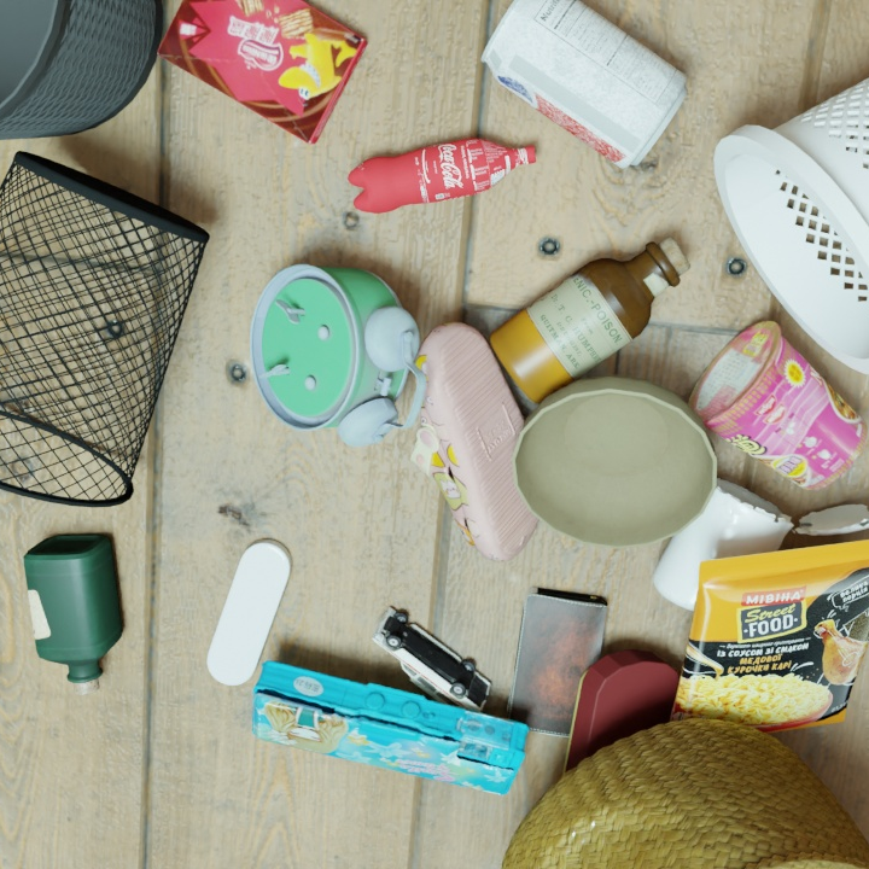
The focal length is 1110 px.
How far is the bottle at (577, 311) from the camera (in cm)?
84.3
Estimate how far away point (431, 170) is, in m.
0.817
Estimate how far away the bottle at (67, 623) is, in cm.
92.9
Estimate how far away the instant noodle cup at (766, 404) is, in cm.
84.4
